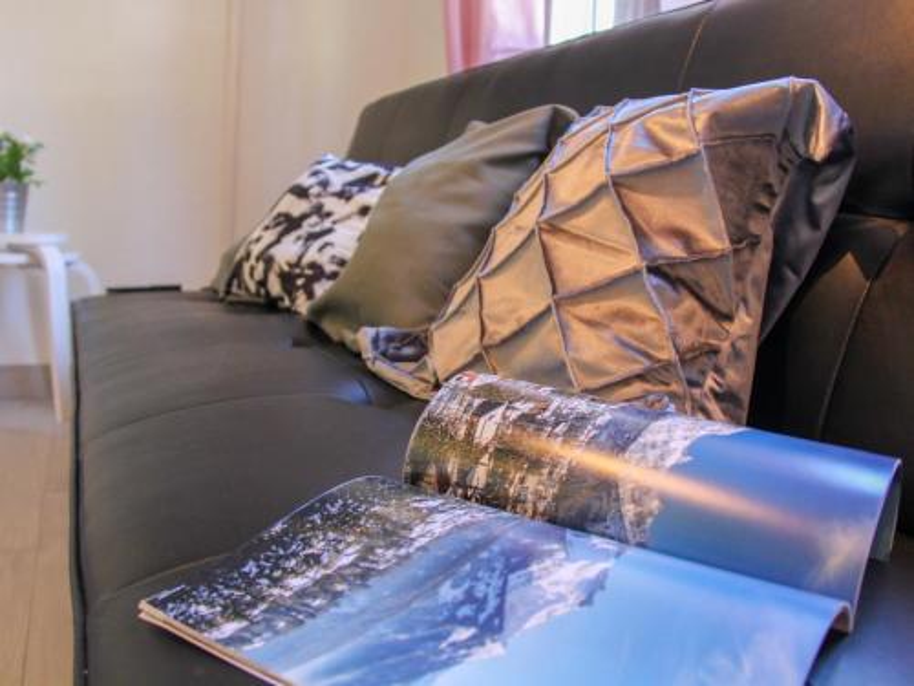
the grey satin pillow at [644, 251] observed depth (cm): 99.6
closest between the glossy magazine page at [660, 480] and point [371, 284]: glossy magazine page at [660, 480]
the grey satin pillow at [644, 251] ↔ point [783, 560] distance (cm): 34.3
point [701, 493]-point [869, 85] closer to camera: point [701, 493]
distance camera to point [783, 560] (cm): 73.0
